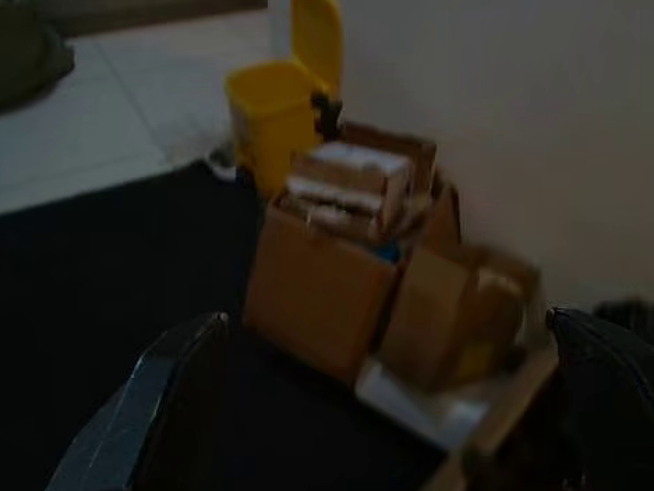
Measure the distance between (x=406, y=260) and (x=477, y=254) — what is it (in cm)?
13.9

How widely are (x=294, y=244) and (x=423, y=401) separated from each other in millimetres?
312

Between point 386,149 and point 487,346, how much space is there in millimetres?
350

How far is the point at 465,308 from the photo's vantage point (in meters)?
0.784

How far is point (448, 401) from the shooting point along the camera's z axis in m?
0.834

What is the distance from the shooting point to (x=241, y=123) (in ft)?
4.183

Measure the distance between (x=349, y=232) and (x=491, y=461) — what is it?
399 millimetres

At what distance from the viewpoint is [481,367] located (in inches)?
33.83

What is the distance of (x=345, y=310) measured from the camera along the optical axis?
88.5 cm

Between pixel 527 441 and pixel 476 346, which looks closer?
pixel 527 441

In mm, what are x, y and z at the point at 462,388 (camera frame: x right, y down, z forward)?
(205, 217, 851)

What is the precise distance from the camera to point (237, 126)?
4.279 ft

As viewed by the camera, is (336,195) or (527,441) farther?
(336,195)

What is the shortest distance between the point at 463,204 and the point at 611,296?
288mm

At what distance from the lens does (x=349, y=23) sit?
1.101 metres

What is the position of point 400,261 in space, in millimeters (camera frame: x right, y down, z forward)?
(112, 24, 855)

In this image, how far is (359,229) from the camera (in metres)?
0.849

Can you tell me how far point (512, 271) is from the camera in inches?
34.84

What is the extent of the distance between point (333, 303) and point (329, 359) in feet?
0.330

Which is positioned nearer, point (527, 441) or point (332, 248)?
point (527, 441)

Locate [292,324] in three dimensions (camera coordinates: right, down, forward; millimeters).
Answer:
(-58, 132, 949)
